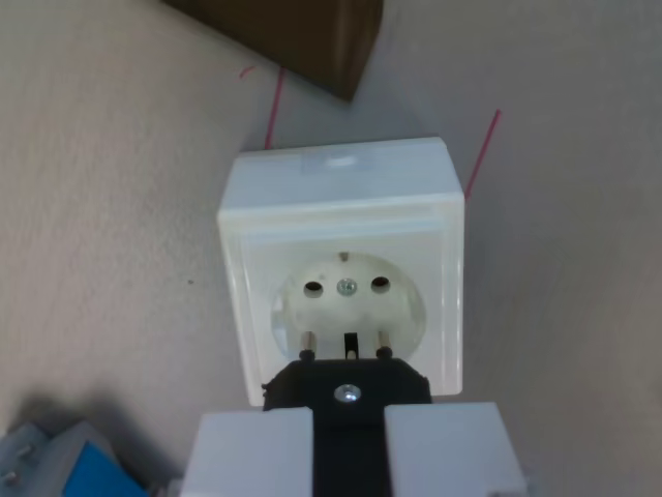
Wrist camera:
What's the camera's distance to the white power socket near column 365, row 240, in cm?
15.2
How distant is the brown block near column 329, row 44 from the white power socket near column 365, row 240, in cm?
5.7
